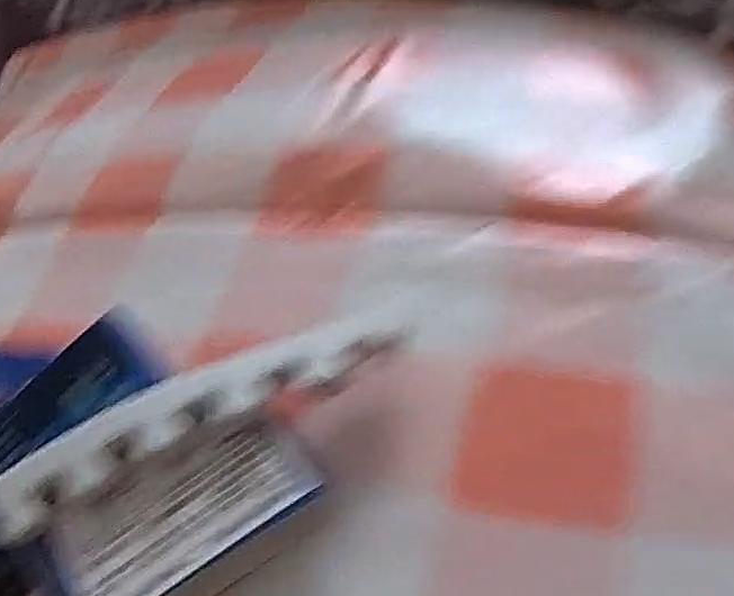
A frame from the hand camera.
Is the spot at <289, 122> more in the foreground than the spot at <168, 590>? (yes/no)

no

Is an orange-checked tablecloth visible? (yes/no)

yes

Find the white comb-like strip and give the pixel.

<189, 422>

